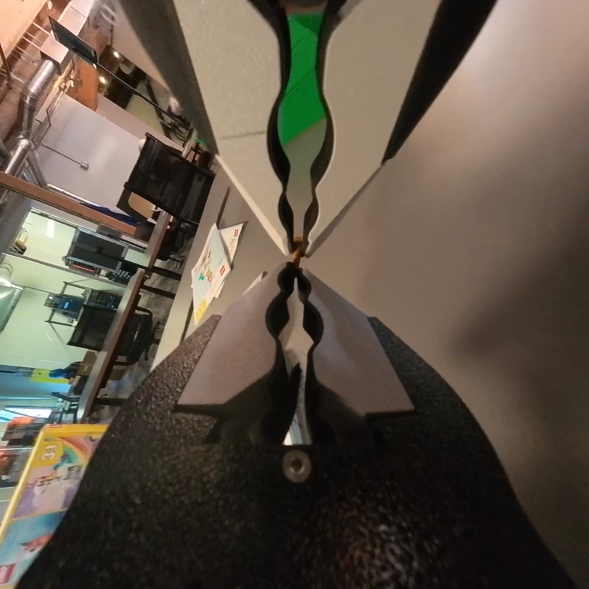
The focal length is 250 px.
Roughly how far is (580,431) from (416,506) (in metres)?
0.090

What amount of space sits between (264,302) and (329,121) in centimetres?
6.9

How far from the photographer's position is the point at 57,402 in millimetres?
4890

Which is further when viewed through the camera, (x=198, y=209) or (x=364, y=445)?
(x=198, y=209)

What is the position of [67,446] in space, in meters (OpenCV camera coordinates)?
(-0.349, 0.233, 0.380)

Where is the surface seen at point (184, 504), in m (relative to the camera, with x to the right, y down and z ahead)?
(-0.020, 0.038, 0.045)

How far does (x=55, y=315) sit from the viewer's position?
492.2cm

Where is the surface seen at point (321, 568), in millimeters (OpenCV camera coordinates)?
(4, 42, 38)

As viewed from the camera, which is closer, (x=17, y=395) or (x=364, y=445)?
(x=364, y=445)

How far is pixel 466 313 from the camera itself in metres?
0.125

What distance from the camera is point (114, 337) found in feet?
6.241

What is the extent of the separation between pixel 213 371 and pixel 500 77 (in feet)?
0.753

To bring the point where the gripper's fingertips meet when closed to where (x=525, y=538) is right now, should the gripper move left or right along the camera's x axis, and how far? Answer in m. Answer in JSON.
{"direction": "right", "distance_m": 0.041}

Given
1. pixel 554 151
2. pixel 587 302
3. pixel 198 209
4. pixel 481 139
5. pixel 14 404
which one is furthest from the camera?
pixel 14 404

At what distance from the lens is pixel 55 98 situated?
4.718 meters

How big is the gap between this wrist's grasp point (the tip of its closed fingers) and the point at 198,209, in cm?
214.2

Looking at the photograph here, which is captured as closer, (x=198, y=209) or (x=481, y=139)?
(x=481, y=139)

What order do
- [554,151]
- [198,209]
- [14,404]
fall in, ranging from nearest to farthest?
[554,151]
[198,209]
[14,404]

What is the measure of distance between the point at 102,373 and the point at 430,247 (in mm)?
2339

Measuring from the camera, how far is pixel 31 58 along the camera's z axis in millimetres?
4048

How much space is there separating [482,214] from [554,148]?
3.9 cm

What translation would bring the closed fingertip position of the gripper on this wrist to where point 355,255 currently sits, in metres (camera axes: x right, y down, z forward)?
(0.048, -0.016, 0.044)

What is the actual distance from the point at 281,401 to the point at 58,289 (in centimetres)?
668.9

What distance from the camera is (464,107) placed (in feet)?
0.537

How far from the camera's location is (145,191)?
174.8 centimetres

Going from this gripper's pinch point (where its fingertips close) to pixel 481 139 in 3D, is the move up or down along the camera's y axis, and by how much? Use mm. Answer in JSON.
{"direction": "up", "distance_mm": 78}

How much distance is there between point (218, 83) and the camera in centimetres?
7.2
